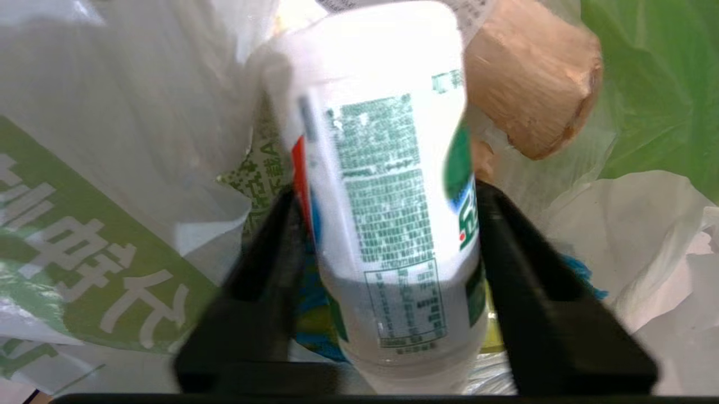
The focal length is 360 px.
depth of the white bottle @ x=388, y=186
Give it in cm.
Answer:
approx. 7.6 cm
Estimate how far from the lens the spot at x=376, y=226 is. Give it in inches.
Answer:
approx. 3.1 in
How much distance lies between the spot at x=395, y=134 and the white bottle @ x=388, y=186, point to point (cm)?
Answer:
approx. 1.1 cm
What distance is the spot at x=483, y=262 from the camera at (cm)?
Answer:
approx. 9.8 cm
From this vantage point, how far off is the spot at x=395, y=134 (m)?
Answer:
approx. 0.074 m
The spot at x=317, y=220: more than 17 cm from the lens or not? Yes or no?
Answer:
no
